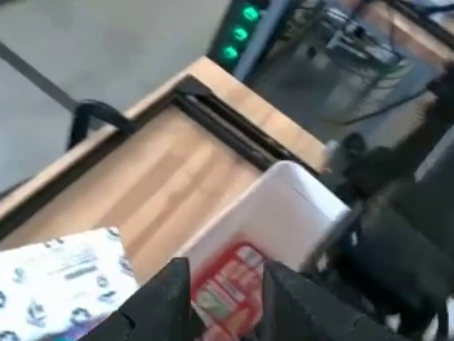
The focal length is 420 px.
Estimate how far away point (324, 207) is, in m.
0.47
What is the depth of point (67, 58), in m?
2.02
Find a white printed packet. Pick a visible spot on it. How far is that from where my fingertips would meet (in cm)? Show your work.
Where the fingertips would meet: pixel (232, 282), depth ≈ 11.0 cm
White printed packet: pixel (52, 284), depth ≈ 47.8 cm
Forward = object depth − fingertip depth = 47.8 − 11.0 = 36.8 cm
Right of the fingertips ≈ -17.3 cm
Down from the fingertips ≈ 6.8 cm
Straight-line distance = √(forward² + right² + down²) = √(36.8² + (-17.3)² + 6.8²) = 41.2 cm
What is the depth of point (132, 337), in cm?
6.5
